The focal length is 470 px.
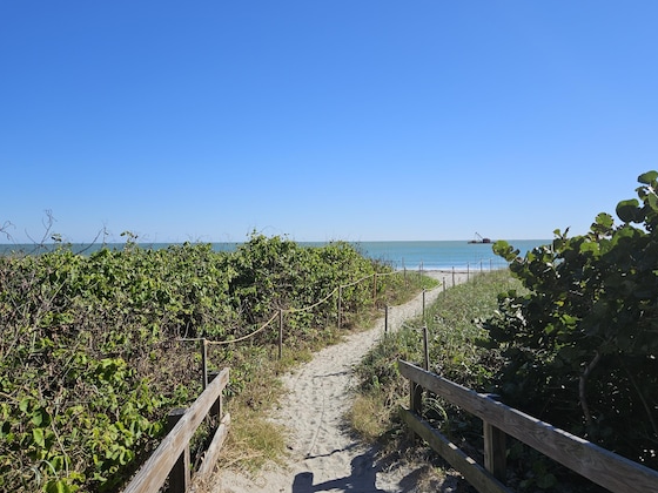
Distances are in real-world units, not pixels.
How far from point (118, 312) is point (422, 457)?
11.7ft

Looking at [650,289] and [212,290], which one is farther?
[212,290]

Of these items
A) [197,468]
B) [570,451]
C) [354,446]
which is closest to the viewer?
[570,451]

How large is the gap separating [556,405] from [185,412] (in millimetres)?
3172

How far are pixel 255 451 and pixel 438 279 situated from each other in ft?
87.1

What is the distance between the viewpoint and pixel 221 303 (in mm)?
8624

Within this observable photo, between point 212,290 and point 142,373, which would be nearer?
point 142,373

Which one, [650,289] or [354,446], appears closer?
[650,289]

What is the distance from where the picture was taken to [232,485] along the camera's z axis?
4631 mm

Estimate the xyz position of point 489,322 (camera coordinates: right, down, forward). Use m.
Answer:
(1.53, 0.73, 4.46)

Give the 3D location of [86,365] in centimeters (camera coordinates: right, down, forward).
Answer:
(-192, 95, 380)

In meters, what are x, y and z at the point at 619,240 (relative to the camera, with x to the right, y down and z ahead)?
(1.81, -0.04, 2.89)

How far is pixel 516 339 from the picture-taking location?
4.18 m

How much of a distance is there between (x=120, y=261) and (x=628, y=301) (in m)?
5.70

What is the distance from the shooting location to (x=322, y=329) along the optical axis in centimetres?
1279

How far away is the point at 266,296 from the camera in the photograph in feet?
37.6

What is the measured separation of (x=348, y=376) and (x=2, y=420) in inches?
273

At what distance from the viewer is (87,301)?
4752 millimetres

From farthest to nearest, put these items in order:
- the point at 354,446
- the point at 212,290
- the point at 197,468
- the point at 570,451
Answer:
1. the point at 212,290
2. the point at 354,446
3. the point at 197,468
4. the point at 570,451

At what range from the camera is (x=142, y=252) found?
27.4 ft

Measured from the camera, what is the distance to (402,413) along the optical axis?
5.37 meters

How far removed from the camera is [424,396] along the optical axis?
19.9 feet

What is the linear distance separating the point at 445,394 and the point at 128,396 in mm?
2746
